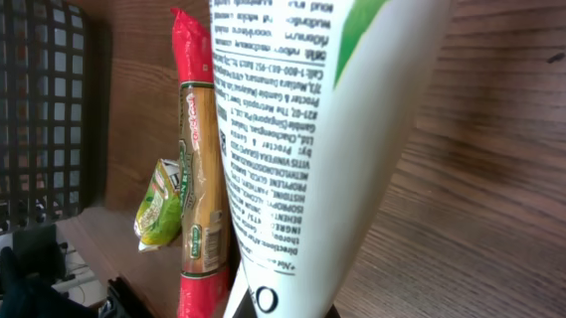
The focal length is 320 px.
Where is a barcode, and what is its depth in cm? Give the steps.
Location: (213, 237)
Edge pixels: (210, 270), (212, 233)
Span in pixels = √((212 - 210)² + (270 - 233)²) = 37 px
Actual span ≈ 3.6 cm
Distance from the camera = focal length · actual span / span in pixels = 320 · 3.6 / 37 = 31.1 cm
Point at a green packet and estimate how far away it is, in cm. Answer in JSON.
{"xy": [157, 220], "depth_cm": 39.2}
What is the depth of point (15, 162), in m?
0.459
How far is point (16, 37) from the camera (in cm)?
42.3
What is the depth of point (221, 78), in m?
0.056
